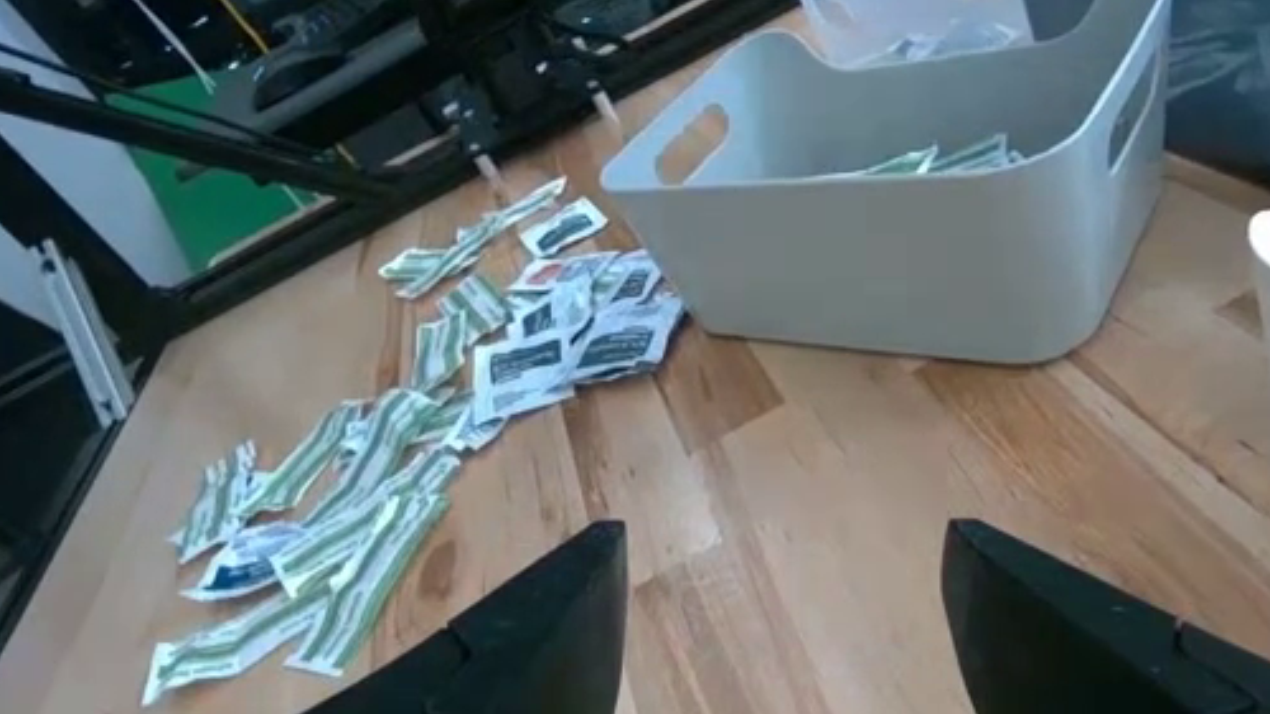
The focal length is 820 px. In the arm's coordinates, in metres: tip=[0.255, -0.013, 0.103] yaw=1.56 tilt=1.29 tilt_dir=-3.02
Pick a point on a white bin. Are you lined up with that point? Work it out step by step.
White bin: at (925, 265)
Spot straight below the gripper: below the picture
Gap right in the picture ~ 0.033 m
Gap up in the picture ~ 0.152 m
Picture right, in the arm's axes = (cos(yaw), sin(yaw)) = (cos(1.56), sin(1.56)) = (0.011, 1.000)
Picture up, in the arm's axes = (-sin(yaw), cos(yaw)) = (-1.000, 0.011)
Move = gap right * picture right + gap up * picture up = 0.033 * (0.011, 1.000) + 0.152 * (-1.000, 0.011) = (-0.152, 0.035) m
New position = tip + move = (0.255, -0.013) + (-0.152, 0.035) = (0.103, 0.022) m
Length of the move = sqrt((-0.152)**2 + 0.035**2) = 0.156 m
Lined up (within 0.02 m)? 0.156 >= 0.02, so no
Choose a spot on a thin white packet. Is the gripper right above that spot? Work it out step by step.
Thin white packet: at (577, 222)
Spot straight below the gripper: below the picture
Gap right in the picture ~ -0.153 m
Gap up in the picture ~ 0.411 m
Picture right, in the arm's axes = (cos(yaw), sin(yaw)) = (cos(1.56), sin(1.56)) = (0.011, 1.000)
Picture up, in the arm's axes = (-sin(yaw), cos(yaw)) = (-1.000, 0.011)
Move = gap right * picture right + gap up * picture up = -0.153 * (0.011, 1.000) + 0.411 * (-1.000, 0.011) = (-0.413, -0.148) m
New position = tip + move = (0.255, -0.013) + (-0.413, -0.148) = (-0.158, -0.161) m
Length of the move = sqrt((-0.413)**2 + (-0.148)**2) = 0.439 m
Lined up (within 0.02 m)? 0.439 >= 0.02, so no
